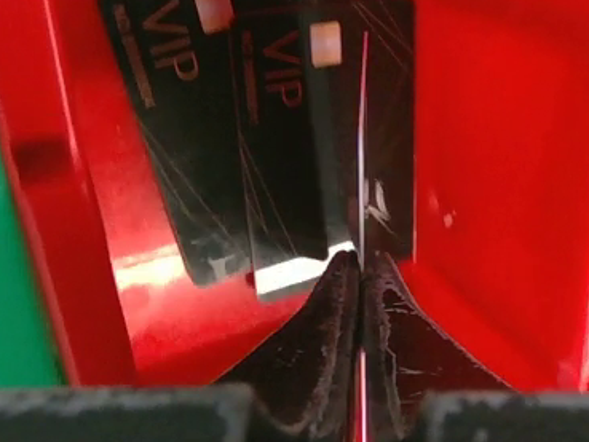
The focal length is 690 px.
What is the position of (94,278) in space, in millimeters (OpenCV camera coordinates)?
(-30, 8, 108)

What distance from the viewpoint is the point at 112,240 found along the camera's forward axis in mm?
188

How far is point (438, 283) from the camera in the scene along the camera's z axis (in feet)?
0.73

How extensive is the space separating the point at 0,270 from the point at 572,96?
4.54 inches

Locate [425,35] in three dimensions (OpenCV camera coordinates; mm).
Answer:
(37, -52, 189)

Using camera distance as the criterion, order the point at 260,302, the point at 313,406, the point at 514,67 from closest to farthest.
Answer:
1. the point at 313,406
2. the point at 514,67
3. the point at 260,302

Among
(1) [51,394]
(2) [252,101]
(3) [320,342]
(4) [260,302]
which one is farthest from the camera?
(4) [260,302]

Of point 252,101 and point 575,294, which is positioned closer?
point 575,294

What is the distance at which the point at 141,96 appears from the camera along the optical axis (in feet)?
0.56

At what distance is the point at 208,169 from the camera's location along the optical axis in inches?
7.35

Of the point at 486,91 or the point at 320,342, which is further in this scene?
the point at 486,91

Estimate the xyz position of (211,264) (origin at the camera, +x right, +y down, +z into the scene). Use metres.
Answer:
(-0.023, 0.012, 0.201)

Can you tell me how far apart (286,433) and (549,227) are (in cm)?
13.7

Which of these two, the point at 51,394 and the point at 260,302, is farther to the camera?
the point at 260,302

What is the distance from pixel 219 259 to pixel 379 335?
0.11 metres

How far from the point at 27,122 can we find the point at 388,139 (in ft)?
0.42

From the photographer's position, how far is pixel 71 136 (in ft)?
0.31

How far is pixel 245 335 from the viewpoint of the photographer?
0.719 ft

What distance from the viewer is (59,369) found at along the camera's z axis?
0.371ft

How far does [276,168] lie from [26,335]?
99 millimetres

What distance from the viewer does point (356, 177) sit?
205mm

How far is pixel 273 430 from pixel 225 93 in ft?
0.48

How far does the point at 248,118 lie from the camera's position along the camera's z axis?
0.603ft
